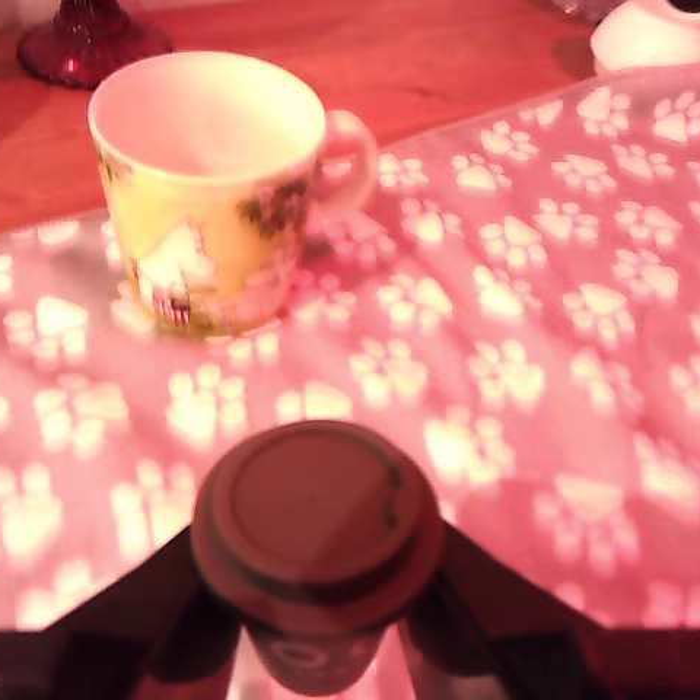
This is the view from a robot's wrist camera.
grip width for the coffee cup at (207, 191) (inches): 4.2
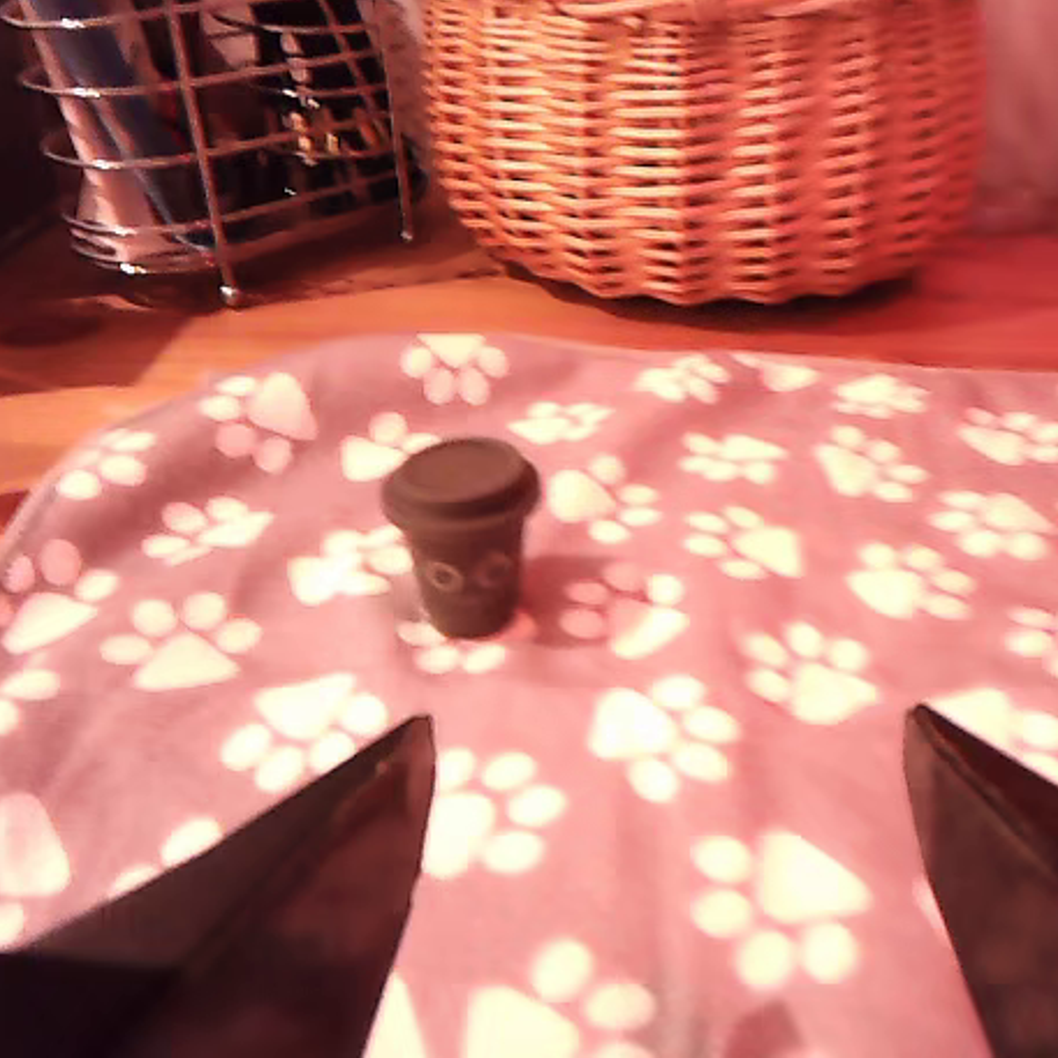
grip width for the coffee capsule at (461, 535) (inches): 1.1
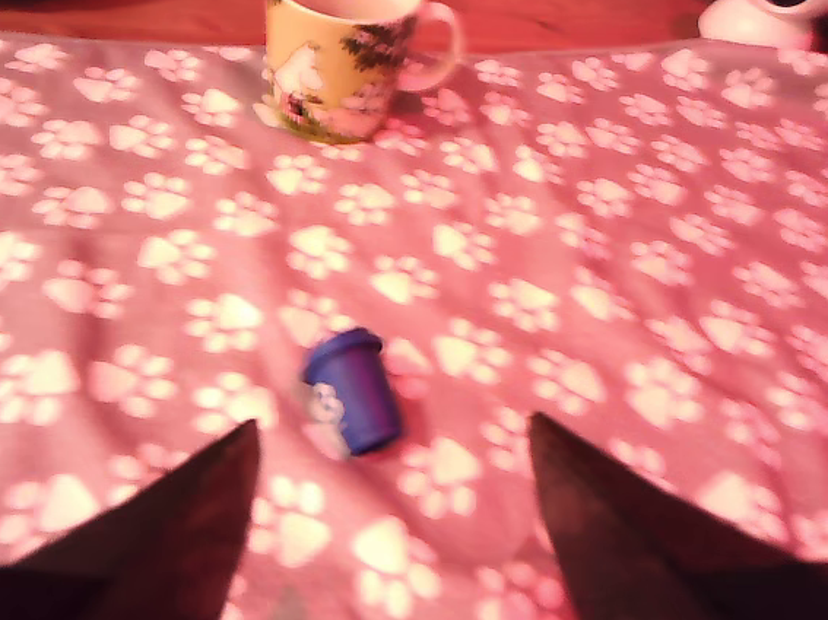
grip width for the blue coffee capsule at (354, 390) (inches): 1.1
